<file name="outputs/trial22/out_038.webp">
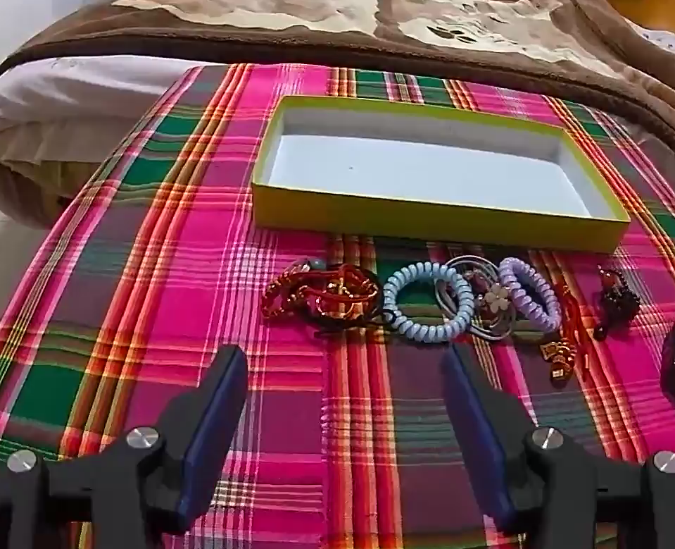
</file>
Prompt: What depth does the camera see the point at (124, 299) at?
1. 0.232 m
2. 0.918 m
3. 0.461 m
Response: 1. 0.232 m

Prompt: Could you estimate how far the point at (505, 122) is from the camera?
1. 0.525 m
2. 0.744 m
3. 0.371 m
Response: 3. 0.371 m

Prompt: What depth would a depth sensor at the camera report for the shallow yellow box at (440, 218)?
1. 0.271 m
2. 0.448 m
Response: 1. 0.271 m

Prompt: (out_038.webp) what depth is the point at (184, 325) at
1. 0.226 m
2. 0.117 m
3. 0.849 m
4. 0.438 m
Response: 1. 0.226 m

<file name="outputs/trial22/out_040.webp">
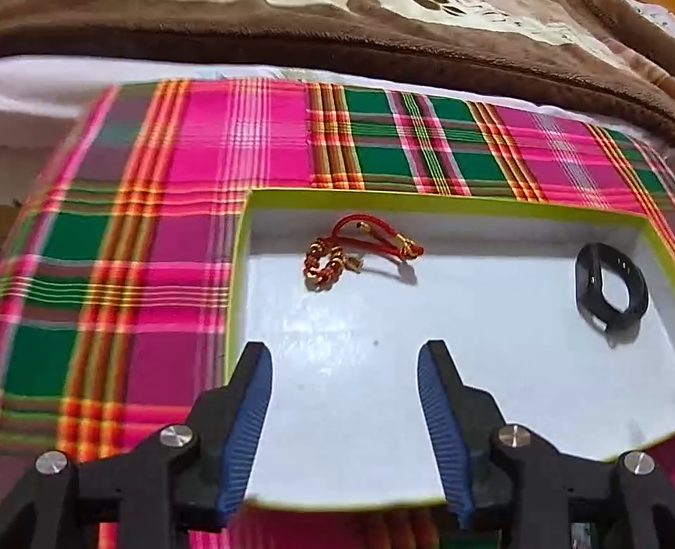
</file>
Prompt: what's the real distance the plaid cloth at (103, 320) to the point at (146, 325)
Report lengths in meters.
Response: 0.024 m

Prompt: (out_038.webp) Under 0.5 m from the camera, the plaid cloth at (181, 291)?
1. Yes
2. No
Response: 1. Yes

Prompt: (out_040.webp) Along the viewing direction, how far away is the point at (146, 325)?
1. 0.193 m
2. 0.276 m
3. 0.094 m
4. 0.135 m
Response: 1. 0.193 m

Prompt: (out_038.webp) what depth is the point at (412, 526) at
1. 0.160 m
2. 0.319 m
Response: 1. 0.160 m

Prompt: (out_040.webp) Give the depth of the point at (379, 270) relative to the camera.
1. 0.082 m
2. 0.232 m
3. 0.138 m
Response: 2. 0.232 m

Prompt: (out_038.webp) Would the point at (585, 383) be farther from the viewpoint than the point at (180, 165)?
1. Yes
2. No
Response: 2. No

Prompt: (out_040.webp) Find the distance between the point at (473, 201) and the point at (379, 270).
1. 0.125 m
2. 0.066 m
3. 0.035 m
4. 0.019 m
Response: 2. 0.066 m

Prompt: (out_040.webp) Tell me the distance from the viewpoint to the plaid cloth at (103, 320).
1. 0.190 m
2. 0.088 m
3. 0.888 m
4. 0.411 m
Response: 1. 0.190 m

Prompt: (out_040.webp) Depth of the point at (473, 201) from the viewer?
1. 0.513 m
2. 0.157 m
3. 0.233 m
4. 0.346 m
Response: 3. 0.233 m

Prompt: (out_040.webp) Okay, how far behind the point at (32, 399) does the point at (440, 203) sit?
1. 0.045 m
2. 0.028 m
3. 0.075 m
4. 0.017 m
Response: 3. 0.075 m

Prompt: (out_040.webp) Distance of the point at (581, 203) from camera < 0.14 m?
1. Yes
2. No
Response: 2. No

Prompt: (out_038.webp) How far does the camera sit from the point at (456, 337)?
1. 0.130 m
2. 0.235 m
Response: 2. 0.235 m

